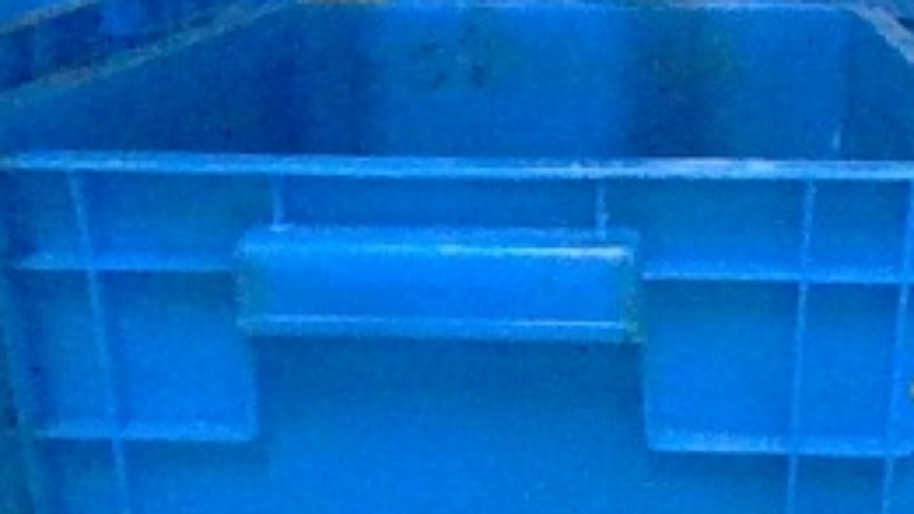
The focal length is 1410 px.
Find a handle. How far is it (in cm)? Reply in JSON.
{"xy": [341, 281], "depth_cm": 35.7}
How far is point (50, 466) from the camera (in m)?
0.401
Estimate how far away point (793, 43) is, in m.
0.748
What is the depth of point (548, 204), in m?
0.361
